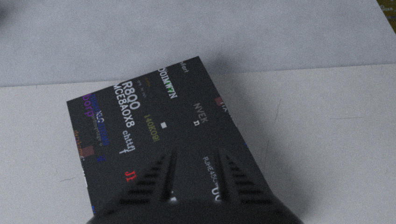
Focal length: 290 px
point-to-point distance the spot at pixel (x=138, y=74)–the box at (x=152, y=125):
82 millimetres
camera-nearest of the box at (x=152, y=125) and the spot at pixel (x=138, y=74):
The box at (x=152, y=125)
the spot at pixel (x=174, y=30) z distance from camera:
332 millimetres
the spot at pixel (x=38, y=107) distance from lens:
285 millimetres
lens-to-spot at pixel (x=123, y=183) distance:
222 millimetres
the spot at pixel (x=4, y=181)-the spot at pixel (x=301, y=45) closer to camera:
The spot at pixel (x=4, y=181)
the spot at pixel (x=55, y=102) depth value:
287 millimetres
